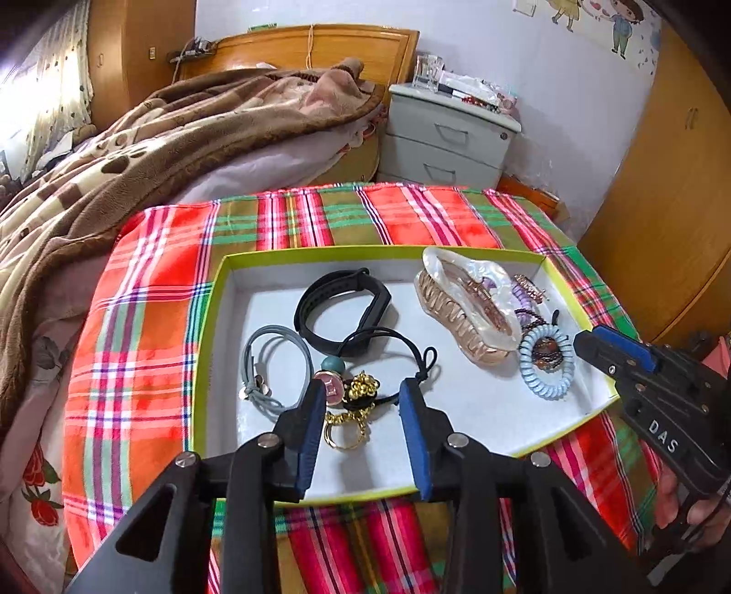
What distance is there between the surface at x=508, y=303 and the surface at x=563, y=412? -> 0.097 m
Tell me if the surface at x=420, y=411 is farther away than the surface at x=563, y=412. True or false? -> false
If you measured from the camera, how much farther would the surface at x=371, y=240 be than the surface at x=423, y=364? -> 0.079 m
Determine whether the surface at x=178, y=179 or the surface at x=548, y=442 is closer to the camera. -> the surface at x=548, y=442
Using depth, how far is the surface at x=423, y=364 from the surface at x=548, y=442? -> 0.088 m
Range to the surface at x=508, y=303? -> 0.169 m
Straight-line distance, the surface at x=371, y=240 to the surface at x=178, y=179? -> 0.329 m
